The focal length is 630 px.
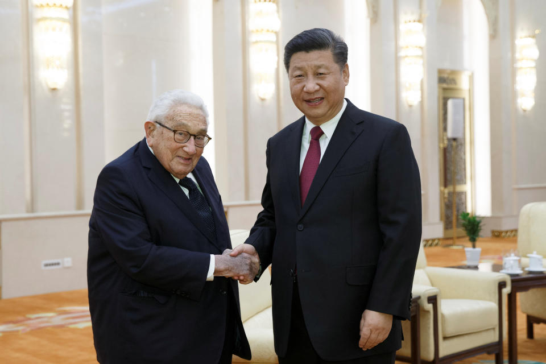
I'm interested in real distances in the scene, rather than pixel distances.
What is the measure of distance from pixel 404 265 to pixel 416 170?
1.05 ft

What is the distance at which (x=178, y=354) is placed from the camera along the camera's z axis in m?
2.14

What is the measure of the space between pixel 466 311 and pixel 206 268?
2574 millimetres

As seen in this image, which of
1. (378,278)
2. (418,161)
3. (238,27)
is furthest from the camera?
(418,161)

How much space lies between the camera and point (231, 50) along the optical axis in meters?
8.64

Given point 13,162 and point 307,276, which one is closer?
point 307,276

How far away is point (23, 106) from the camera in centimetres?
697

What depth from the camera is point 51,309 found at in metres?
6.04

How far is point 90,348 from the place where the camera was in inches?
182

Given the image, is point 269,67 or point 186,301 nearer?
point 186,301

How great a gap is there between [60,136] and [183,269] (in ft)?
18.2

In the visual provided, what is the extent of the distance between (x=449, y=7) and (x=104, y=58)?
23.0 ft

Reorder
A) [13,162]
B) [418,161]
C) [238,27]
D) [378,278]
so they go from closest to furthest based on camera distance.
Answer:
[378,278], [13,162], [238,27], [418,161]

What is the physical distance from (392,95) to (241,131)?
3109mm

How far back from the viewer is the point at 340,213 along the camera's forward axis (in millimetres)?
2082

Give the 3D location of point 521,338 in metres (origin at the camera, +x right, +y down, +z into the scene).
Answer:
(2.02, 1.27, 5.12)

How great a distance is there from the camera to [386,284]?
2010 mm

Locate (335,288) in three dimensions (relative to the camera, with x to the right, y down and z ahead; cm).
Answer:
(21, 35, 208)

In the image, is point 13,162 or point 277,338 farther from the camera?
point 13,162

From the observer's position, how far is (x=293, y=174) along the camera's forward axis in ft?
7.25

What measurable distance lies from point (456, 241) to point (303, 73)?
1005 cm

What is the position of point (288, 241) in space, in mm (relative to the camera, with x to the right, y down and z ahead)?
(54, 205, 2182)

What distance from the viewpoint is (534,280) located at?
4.60 metres
